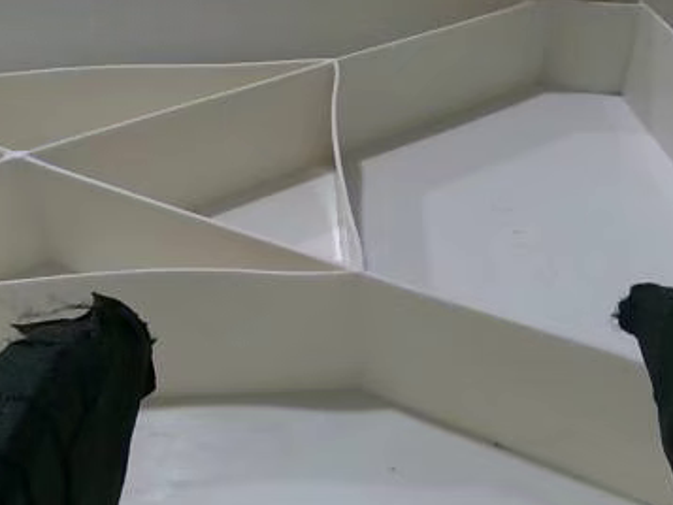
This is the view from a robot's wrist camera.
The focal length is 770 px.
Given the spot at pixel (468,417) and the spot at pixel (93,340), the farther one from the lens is the spot at pixel (468,417).
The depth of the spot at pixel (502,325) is 15 cm.
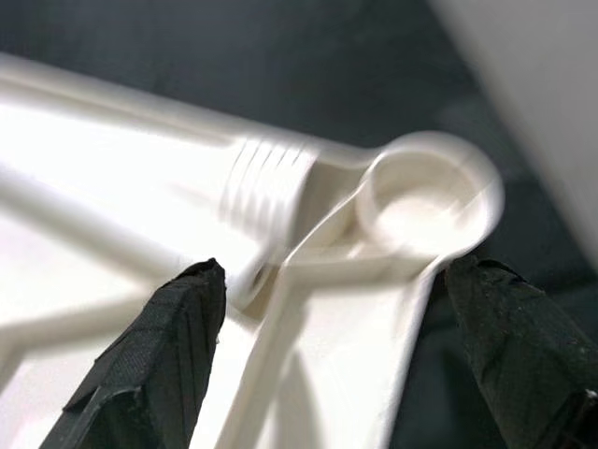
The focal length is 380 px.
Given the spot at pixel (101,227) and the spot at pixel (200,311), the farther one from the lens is the spot at pixel (101,227).
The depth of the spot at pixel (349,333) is 15 cm.
